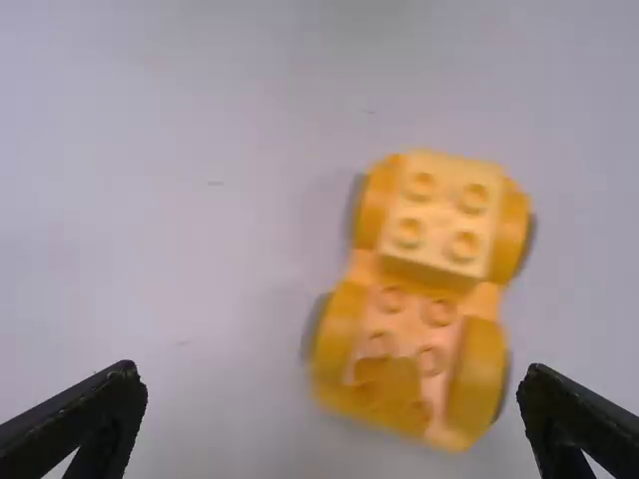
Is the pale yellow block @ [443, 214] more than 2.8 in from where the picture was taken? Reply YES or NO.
YES
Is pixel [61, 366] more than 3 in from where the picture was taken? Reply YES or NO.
YES
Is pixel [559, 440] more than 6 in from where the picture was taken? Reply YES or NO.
NO
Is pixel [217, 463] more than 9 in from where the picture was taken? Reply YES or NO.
NO
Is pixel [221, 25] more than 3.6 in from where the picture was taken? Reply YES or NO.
YES
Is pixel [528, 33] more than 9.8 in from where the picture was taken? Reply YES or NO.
NO
